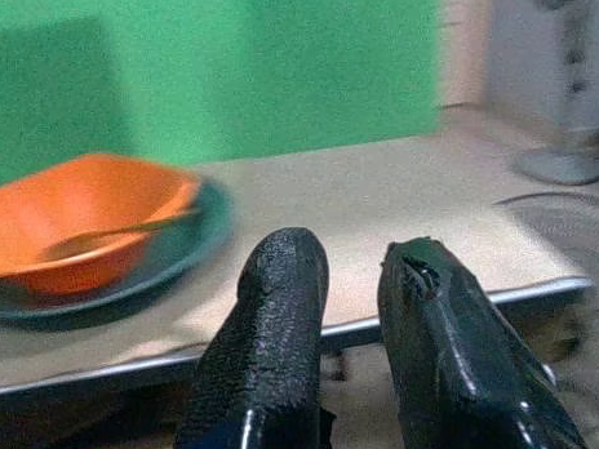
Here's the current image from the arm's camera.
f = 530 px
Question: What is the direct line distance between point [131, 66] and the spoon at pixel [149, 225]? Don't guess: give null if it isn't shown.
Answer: 28.8 centimeters.

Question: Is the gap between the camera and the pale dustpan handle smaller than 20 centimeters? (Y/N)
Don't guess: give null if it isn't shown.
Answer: null

